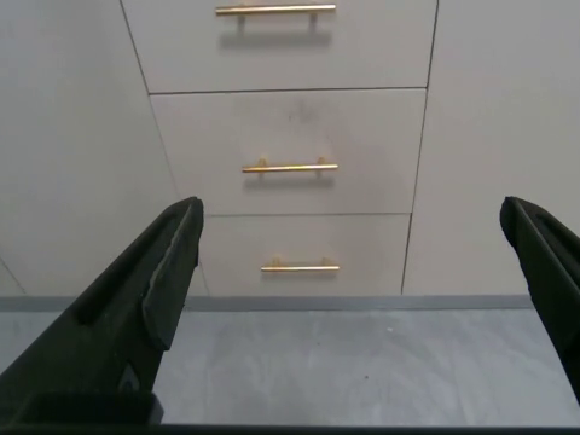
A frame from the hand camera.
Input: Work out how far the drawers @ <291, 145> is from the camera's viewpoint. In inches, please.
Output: 25.2 in.
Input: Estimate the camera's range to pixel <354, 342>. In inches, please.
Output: 32.0 in.
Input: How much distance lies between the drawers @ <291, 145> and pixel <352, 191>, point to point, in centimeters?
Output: 13.7 cm.
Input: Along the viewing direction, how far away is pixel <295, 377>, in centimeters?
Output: 78.4 cm.
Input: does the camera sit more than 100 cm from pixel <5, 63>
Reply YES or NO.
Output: NO.
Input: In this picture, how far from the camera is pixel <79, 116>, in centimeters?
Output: 64.1 cm.
